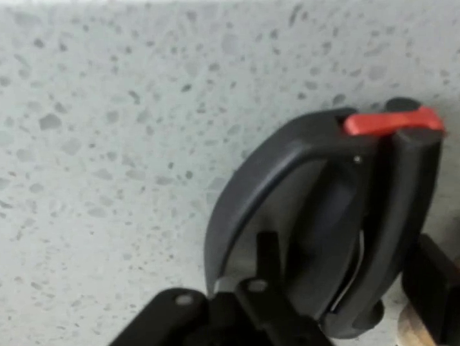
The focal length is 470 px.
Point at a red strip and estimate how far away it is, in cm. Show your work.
Location: (364, 124)
Opposite edges: (343, 125), (440, 118)
Size in the image = √((440 − 343)² + (125 − 118)²) = 97 px
Real size ≈ 2.8 cm
Depth = focal length × real size ÷ size in the image = 470 × 2.8 ÷ 97 = 13.6 cm
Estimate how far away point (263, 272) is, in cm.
13.4
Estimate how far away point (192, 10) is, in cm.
11.4
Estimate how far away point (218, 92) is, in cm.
13.0
